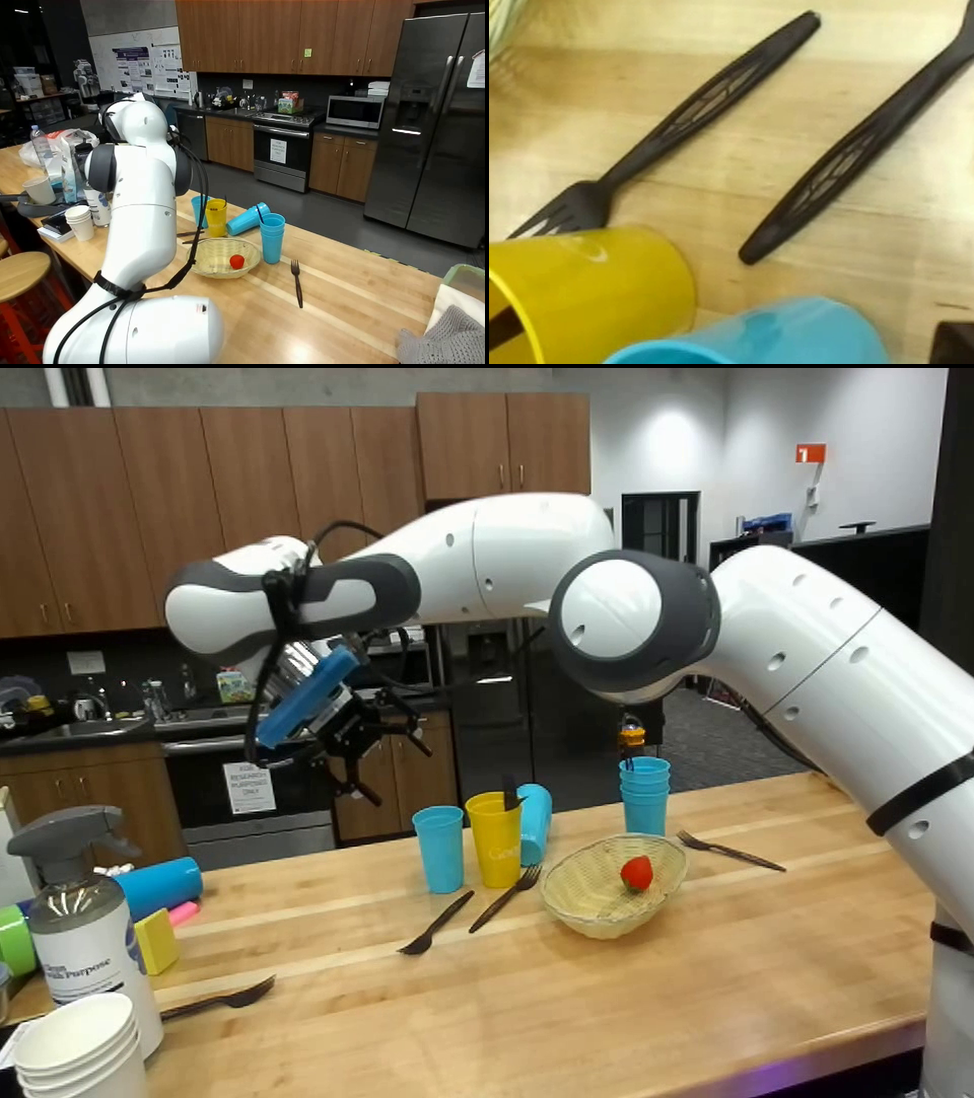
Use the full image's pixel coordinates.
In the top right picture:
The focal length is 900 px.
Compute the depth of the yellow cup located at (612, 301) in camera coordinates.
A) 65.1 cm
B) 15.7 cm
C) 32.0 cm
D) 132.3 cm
C) 32.0 cm
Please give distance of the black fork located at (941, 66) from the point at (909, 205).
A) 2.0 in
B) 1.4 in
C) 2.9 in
A) 2.0 in
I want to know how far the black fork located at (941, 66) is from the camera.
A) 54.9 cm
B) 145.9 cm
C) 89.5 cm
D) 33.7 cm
D) 33.7 cm
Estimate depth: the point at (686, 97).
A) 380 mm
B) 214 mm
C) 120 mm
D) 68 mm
A) 380 mm
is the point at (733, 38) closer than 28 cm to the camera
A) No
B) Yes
A) No
